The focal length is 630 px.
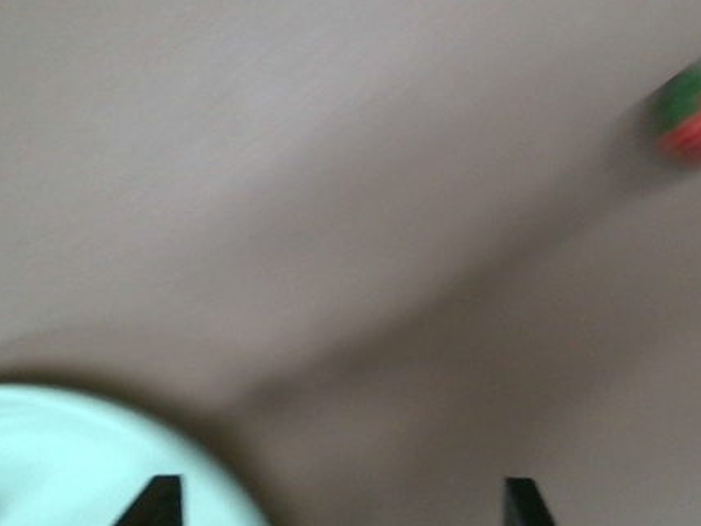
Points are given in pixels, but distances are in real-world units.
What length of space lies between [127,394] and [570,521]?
188mm

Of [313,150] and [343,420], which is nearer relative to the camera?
[313,150]

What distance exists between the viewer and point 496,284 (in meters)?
0.24

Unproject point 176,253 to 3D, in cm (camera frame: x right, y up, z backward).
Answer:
(-6.5, 0.4, -24.1)

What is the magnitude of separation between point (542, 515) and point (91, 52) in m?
0.21

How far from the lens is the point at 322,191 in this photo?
235 millimetres

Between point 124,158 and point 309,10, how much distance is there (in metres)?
0.09

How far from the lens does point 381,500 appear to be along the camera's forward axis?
0.26 m

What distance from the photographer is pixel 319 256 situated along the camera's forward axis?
23.9 centimetres

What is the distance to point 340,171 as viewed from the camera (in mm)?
233

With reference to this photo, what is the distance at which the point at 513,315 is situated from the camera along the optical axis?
242 millimetres

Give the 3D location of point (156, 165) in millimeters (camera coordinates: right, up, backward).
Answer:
(-71, 36, -234)

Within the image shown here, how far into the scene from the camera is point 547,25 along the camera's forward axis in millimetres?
220

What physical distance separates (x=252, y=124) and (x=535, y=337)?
13.5 centimetres

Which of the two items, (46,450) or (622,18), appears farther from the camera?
(46,450)

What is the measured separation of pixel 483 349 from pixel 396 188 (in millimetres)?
72

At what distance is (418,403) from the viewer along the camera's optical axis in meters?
0.25

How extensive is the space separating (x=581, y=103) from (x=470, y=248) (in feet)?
0.22

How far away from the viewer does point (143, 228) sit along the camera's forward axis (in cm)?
23.9

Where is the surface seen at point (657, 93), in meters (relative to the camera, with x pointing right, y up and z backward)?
(0.113, 0.062, -0.224)

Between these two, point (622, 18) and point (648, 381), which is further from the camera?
point (648, 381)
